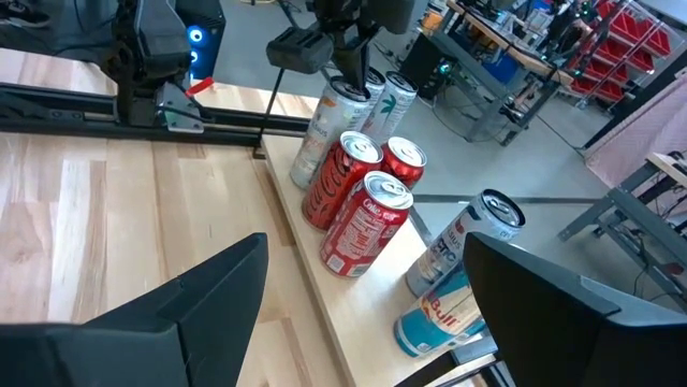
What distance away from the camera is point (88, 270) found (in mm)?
347

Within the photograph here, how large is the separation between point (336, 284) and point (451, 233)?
14.3 cm

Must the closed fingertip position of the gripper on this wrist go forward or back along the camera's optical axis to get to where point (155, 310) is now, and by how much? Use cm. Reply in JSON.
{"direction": "back", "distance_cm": 4.7}

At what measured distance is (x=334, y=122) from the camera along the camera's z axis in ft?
1.396

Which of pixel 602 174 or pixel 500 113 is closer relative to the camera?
pixel 500 113

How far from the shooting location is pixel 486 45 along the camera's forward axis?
333.7cm

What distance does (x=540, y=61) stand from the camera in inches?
109.84

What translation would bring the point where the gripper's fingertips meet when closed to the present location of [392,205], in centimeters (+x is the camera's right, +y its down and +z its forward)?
(4.0, -0.3, 23.5)

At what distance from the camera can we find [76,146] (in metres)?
0.445

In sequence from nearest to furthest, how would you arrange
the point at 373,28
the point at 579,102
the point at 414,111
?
the point at 373,28 < the point at 414,111 < the point at 579,102

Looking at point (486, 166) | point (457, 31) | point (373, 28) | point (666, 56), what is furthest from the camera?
point (666, 56)

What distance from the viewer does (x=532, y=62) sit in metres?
2.741

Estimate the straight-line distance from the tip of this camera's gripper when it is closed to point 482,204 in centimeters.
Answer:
28.6

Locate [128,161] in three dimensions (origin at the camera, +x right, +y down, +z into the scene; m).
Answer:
(-0.283, -0.037, 0.462)

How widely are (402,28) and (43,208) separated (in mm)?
411

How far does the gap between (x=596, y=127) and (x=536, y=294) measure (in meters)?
6.473

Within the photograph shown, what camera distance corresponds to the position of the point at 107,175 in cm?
43.4

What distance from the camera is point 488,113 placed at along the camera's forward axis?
3.121 metres

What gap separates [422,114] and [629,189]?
164.7cm

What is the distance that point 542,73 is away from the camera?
110.97 inches

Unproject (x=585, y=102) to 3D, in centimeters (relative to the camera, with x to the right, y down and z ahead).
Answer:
(388.7, -137.7, 549.7)

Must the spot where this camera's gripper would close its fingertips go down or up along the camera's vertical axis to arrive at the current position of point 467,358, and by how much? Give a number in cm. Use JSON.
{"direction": "down", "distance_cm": 9.7}

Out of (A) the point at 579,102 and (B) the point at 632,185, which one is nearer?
(B) the point at 632,185

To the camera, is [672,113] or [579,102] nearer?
[672,113]

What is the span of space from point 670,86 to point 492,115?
6.638 ft

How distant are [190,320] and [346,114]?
14.90 inches

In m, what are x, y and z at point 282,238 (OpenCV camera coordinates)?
(-0.080, 0.066, 0.480)
